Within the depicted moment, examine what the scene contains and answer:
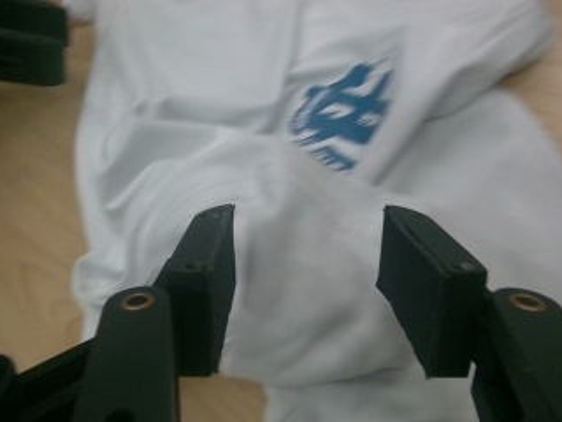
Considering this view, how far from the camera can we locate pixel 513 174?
14.8cm

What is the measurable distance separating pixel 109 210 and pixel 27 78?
0.08 m

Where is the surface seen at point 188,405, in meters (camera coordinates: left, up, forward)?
(0.032, -0.068, 0.133)

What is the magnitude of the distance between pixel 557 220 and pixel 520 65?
78mm

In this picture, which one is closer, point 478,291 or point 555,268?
point 478,291

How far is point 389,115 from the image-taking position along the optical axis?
16.9 centimetres

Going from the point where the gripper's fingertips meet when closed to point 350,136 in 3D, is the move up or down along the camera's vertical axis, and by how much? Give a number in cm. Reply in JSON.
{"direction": "up", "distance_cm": 4.0}

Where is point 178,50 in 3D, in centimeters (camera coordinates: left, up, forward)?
(6.5, 10.2, 24.1)

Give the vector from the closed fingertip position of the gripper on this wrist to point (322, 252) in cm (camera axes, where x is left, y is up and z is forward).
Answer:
(-0.7, -0.8, 2.0)

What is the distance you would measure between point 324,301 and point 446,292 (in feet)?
0.22

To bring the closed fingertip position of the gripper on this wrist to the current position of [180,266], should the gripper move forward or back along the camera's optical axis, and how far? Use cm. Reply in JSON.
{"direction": "back", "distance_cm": 4.1}

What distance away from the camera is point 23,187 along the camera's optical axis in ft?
0.70

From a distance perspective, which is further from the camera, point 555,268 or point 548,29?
point 548,29

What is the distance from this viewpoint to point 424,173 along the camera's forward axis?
0.16 m

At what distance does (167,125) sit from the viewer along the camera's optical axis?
7.76 inches

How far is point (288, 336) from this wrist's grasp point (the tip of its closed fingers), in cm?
4.0

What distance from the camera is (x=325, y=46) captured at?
0.684ft

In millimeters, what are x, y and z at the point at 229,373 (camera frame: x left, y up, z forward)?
(18, -57, 133)

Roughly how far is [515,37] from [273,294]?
15.8 cm

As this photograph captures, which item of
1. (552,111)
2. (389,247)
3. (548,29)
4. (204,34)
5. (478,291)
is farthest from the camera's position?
(204,34)

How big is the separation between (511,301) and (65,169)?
219 millimetres

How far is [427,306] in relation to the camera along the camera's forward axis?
0.246 feet

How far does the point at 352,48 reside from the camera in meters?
0.20

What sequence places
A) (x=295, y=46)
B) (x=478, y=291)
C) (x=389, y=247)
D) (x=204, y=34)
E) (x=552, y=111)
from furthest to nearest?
1. (x=204, y=34)
2. (x=295, y=46)
3. (x=552, y=111)
4. (x=389, y=247)
5. (x=478, y=291)

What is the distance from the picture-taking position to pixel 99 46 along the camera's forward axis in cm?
26.5

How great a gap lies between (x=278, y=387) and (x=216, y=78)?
16.5 cm

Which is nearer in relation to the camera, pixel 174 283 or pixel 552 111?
pixel 174 283
